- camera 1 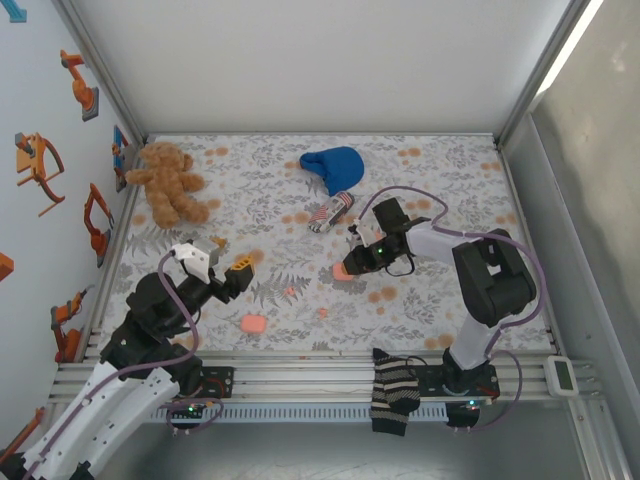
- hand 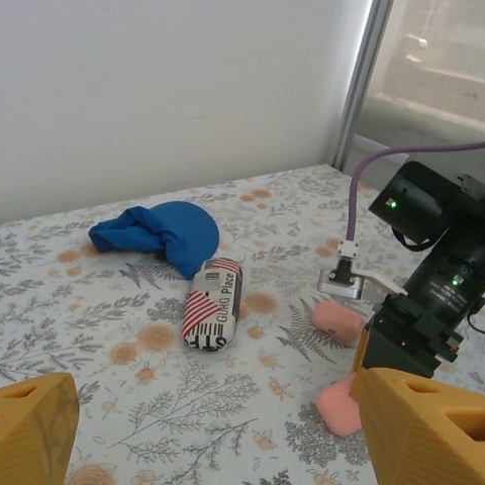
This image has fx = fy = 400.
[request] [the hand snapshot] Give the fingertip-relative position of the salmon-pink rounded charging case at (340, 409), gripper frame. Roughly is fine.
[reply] 0.12 m to the right, 0.23 m down, 0.20 m forward
